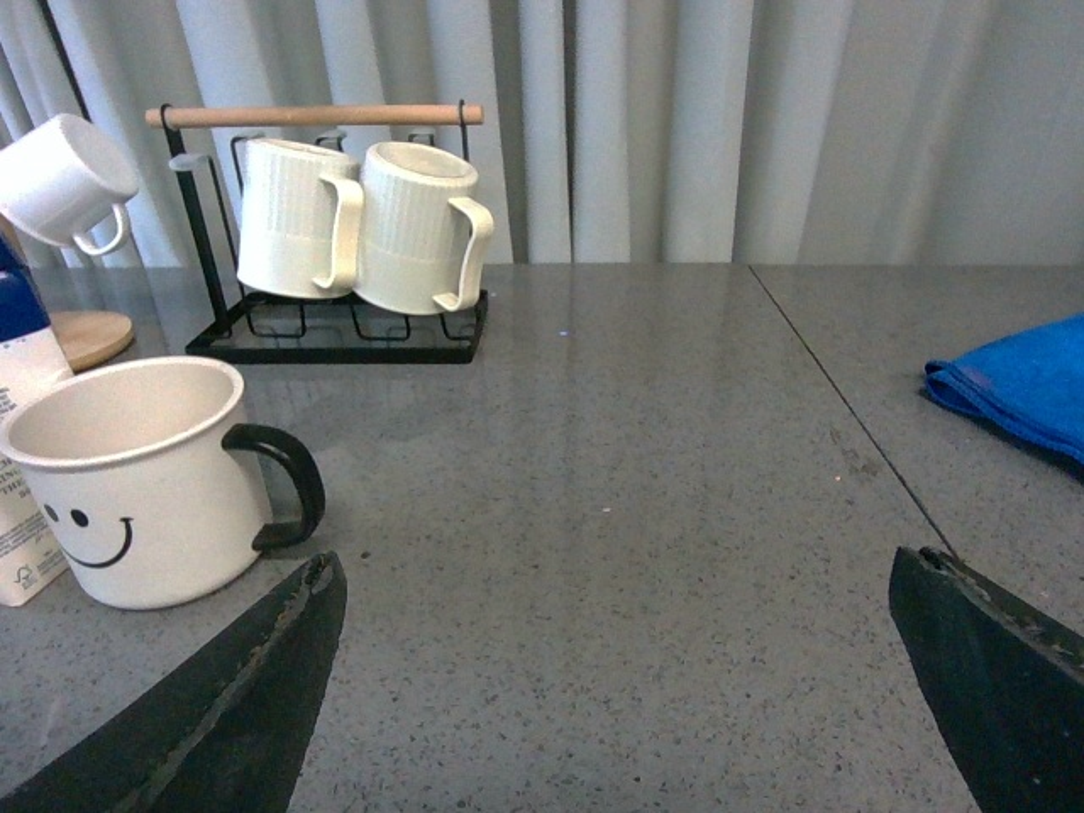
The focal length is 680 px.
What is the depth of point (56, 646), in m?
0.290
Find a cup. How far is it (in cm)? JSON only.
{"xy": [141, 481], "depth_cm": 26.7}
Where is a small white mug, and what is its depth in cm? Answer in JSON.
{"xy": [63, 178], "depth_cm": 47.7}
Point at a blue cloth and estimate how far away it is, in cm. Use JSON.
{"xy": [1018, 390], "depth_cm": 43.6}
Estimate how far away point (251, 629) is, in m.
0.079
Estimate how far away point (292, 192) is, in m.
0.454
